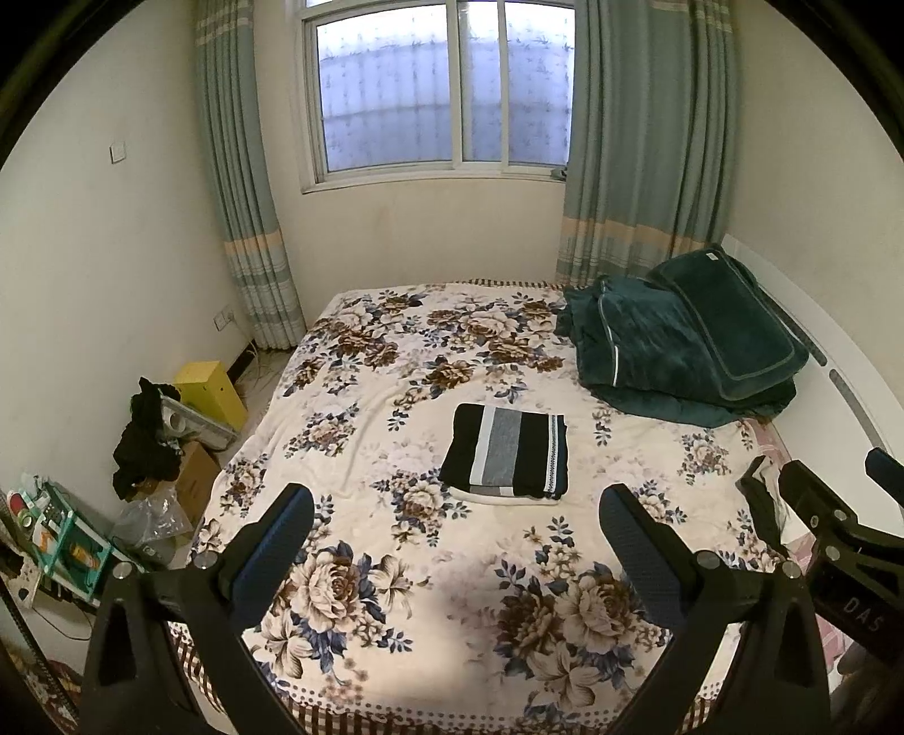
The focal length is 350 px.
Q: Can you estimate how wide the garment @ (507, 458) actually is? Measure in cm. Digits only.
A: 26.3
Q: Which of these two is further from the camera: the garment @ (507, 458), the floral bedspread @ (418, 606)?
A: garment
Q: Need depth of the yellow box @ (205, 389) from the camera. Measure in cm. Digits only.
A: 125.5
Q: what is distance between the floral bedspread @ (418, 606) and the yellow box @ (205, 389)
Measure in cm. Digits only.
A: 131.4
